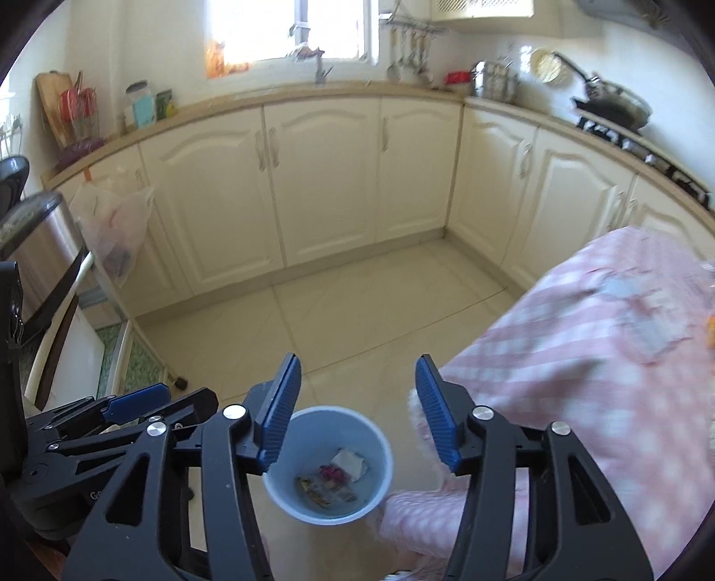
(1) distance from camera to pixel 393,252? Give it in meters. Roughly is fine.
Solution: 1.37
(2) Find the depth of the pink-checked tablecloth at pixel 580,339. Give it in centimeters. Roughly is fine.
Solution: 12
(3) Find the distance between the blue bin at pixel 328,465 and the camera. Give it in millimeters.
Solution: 605
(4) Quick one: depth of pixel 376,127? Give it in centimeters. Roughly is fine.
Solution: 91
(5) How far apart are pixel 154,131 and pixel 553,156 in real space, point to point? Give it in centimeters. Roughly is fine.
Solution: 133
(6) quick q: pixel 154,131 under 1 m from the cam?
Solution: yes
